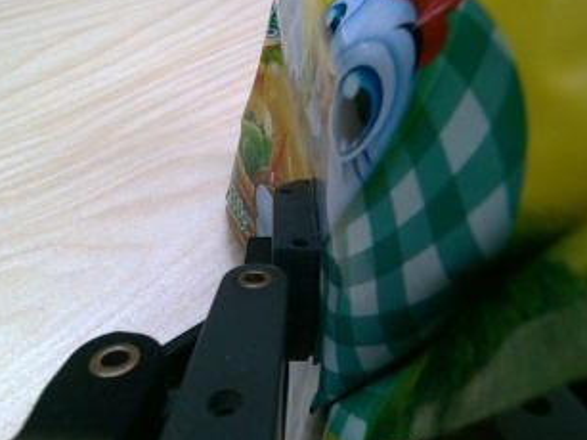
> In this image, which is closer: point [436, 316] or the wooden counter at pixel [52, 152]?
point [436, 316]
> Is point [320, 328] nearer to the point the photo was taken from than the checked yellow pouch at pixel [423, 198]? Return a boolean.
False
> Range to point [129, 39] (centimeters)?
22.3
